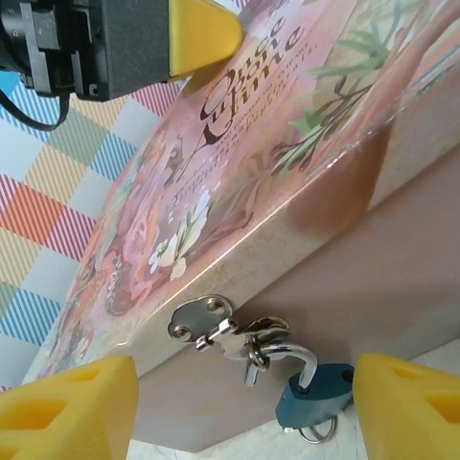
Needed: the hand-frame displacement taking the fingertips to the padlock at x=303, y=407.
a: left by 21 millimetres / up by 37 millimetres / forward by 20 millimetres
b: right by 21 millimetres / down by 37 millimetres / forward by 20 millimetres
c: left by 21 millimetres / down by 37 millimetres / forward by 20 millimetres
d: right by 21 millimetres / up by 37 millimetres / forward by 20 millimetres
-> b: right by 21 millimetres / down by 37 millimetres / forward by 20 millimetres
